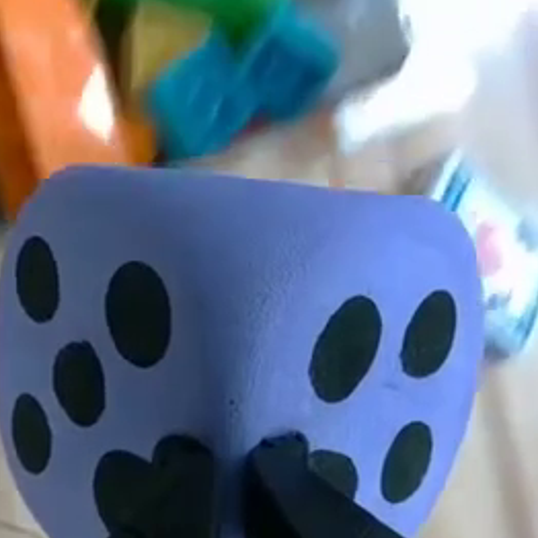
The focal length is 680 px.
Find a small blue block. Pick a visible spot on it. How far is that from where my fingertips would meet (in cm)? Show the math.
Where the fingertips would meet: at (243, 480), depth ≈ 10.9 cm
Small blue block: at (292, 58), depth ≈ 25.5 cm
Ahead = object depth - fingertip depth = 25.5 - 10.9 = 14.6 cm
Right of the fingertips ≈ 3.3 cm
Down from the fingertips ≈ -13.5 cm
Straight-line distance = √(ahead² + right² + down²) = √(14.6² + 3.3² + (-13.5)²) = 20.2 cm
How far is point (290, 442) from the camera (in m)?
0.107
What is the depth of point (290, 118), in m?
0.273
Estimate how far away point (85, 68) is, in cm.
23.2
